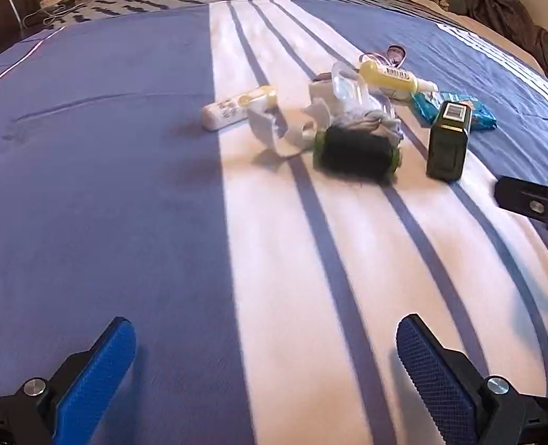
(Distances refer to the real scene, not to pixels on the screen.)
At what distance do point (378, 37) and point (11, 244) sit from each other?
1.857ft

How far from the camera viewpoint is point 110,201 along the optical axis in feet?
0.569

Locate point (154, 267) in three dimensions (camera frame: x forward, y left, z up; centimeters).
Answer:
(14.5, 5.7, -2.1)

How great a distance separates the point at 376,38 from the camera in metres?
0.453

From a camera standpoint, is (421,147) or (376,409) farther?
(421,147)

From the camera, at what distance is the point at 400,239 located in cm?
16.3

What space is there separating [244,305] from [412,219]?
0.107 m

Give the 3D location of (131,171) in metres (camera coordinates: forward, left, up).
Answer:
(0.193, 0.092, 0.034)

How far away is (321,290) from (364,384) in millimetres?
47

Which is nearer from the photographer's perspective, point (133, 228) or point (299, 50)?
point (133, 228)

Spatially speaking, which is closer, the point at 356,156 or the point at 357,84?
the point at 356,156

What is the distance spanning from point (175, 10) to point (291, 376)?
76.6cm

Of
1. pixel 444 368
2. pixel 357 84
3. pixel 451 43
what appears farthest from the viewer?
pixel 451 43

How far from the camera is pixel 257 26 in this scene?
462mm

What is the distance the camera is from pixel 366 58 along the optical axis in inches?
11.06

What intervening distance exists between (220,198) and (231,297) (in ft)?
0.207

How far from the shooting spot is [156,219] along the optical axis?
0.544 ft

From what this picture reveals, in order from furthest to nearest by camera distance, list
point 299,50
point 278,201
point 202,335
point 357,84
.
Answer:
point 299,50 > point 357,84 > point 278,201 > point 202,335

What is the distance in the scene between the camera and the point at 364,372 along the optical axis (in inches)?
4.55

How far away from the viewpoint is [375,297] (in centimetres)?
13.9

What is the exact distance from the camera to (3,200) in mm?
171

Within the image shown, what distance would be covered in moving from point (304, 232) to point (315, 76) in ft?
0.710

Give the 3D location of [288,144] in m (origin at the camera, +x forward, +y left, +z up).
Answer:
(0.217, -0.010, 0.054)
